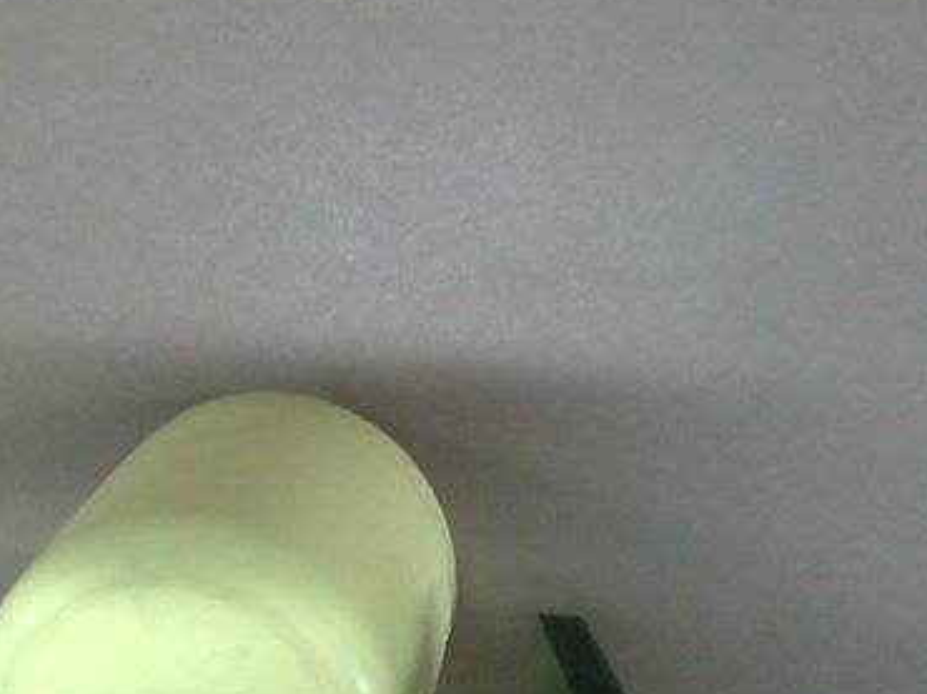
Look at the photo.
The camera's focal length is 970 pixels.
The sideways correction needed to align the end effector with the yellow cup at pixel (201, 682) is 4 millimeters to the left.
